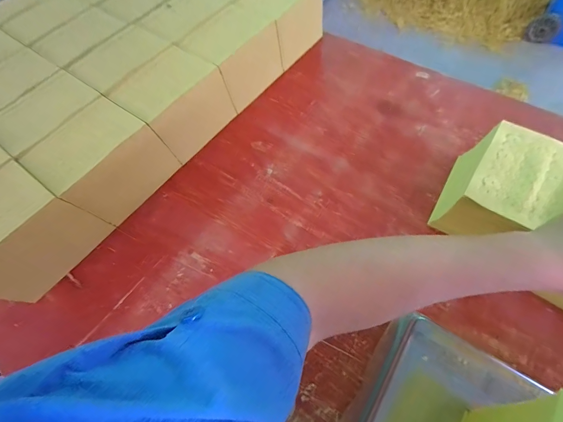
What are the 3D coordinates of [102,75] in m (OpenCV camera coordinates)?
(-0.360, -0.272, 0.593)

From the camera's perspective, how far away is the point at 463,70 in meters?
1.932

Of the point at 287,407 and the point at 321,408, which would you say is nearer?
the point at 287,407

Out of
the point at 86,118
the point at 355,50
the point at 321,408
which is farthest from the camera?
the point at 355,50

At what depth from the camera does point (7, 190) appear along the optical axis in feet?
1.315

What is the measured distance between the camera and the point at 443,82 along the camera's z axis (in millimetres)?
629

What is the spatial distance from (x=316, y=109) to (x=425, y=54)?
6.002 ft

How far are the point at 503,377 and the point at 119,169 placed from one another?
534 mm

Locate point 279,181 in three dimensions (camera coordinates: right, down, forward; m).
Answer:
(-0.003, -0.054, 0.535)

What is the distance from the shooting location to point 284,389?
7.31 inches

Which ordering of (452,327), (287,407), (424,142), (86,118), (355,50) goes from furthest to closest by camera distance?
1. (355,50)
2. (424,142)
3. (86,118)
4. (452,327)
5. (287,407)

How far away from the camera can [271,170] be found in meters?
0.547

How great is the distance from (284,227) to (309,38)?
1.532 ft

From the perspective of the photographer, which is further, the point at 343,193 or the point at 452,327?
the point at 343,193

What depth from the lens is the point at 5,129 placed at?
51.0cm

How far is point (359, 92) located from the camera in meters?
0.631

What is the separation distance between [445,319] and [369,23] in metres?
2.243

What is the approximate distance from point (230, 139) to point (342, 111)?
23.7 cm

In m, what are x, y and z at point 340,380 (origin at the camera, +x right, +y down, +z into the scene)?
(0.077, 0.220, 0.382)

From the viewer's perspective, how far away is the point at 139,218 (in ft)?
1.686

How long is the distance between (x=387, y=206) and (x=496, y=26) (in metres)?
2.186

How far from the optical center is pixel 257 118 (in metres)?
0.614

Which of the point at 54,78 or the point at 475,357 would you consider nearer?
the point at 475,357
